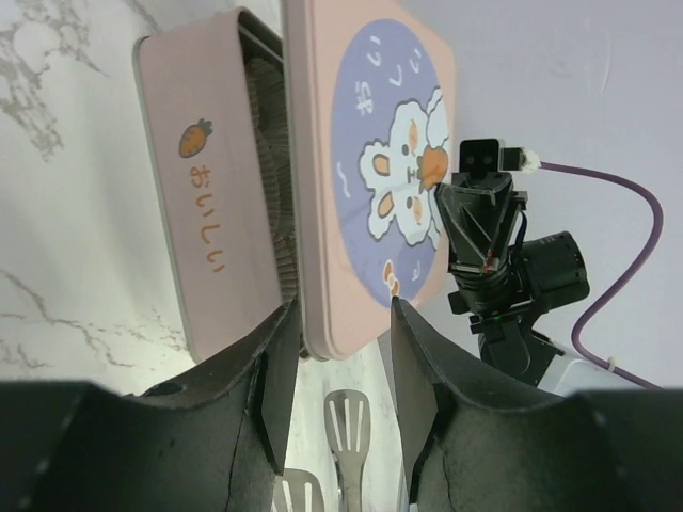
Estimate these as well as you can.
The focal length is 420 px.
**In the camera image, which way should you not move to go from the lid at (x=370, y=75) toward the carrot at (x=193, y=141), left or right?
A: right
B: left**
A

**If a scanner bar swept this photo starting at its right side, which would it pass over later, the carrot or the lid?
A: the carrot
B: the lid**
A

